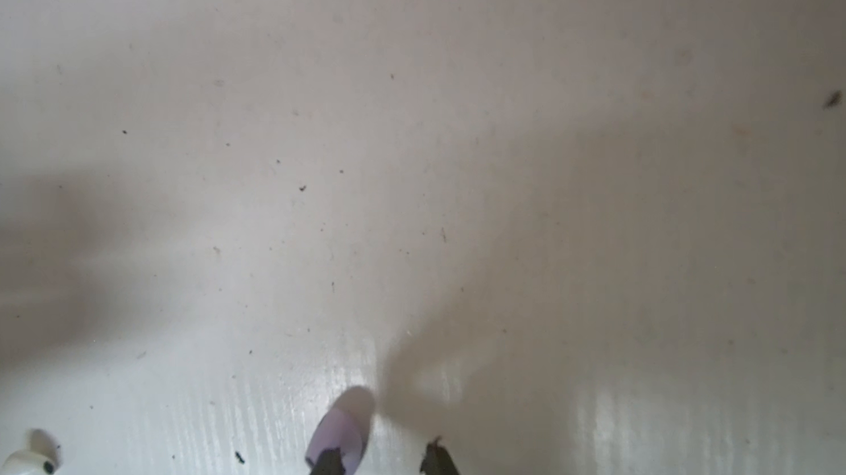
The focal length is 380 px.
Prompt: Looking at this shot, are the fingertips on the left side of the lavender earbud at <342, 423>? Yes or no?
Response: No.

Prompt: So if the arm pushes the gripper 0.8 centimetres forward, do the fingertips end up past the lavender earbud at <342, 423> or not? Yes or no?
Response: No.

